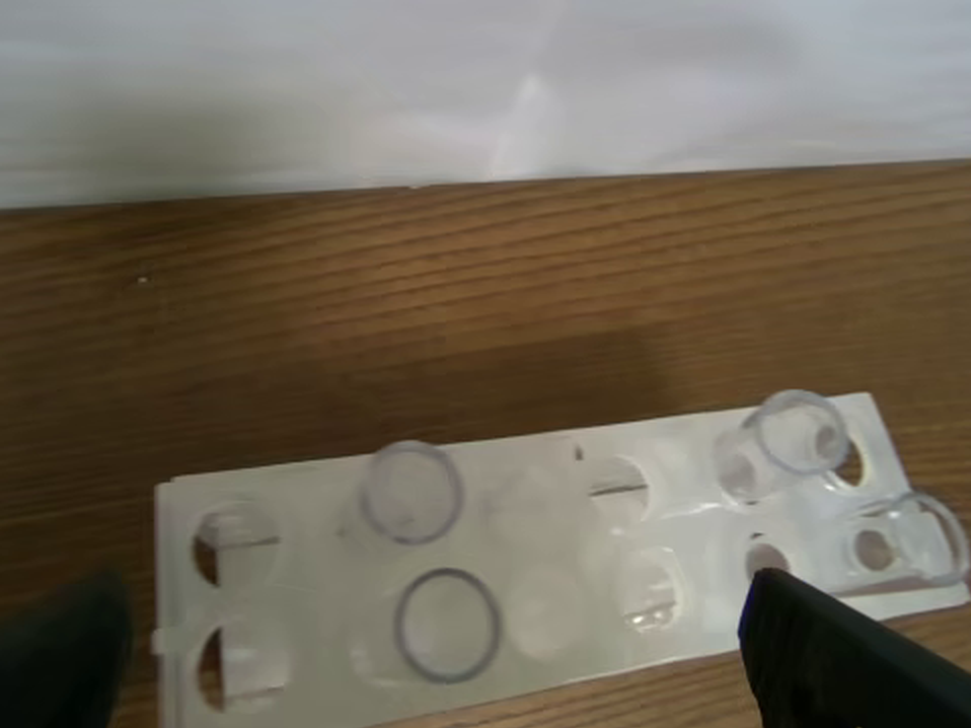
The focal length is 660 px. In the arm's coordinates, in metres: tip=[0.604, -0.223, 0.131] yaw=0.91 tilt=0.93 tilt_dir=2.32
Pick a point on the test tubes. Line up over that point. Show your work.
Test tubes: pixel (410, 493)
Spot straight below the gripper: (401, 628)
Error right in the picture ≈ 0.000 m
Error up in the picture ≈ 0.028 m
Picture right, in the arm's axes = (cos(yaw), sin(yaw)) = (cos(0.91), sin(0.91)) = (0.614, 0.790)
Picture up, in the arm's axes = (-sin(yaw), cos(yaw)) = (-0.790, 0.614)
Move = error right × picture right + error up × picture up = 0.000 × (0.614, 0.790) + 0.028 × (-0.790, 0.614) = (-0.022, 0.017) m
New position = tip + move = (0.604, -0.223) + (-0.022, 0.017) = (0.582, -0.206) m
Length of the move = √((-0.022)² + 0.017²) = 0.028 m
Lined up already (within 0.02 m)? 0.028 ≥ 0.02, so no
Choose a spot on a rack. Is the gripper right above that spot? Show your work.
Rack: pixel (552, 552)
Spot straight below the gripper: (401, 628)
Error right in the picture ≈ 0.032 m
Error up in the picture ≈ 0.017 m
Picture right, in the arm's axes = (cos(yaw), sin(yaw)) = (cos(0.91), sin(0.91)) = (0.614, 0.790)
Picture up, in the arm's axes = (-sin(yaw), cos(yaw)) = (-0.790, 0.614)
Move = error right × picture right + error up × picture up = 0.032 × (0.614, 0.790) + 0.017 × (-0.790, 0.614) = (0.006, 0.036) m
New position = tip + move = (0.604, -0.223) + (0.006, 0.036) = (0.610, -0.187) m
Length of the move = √(0.006² + 0.036²) = 0.036 m
Lined up (within 0.02 m)? 0.036 ≥ 0.02, so no
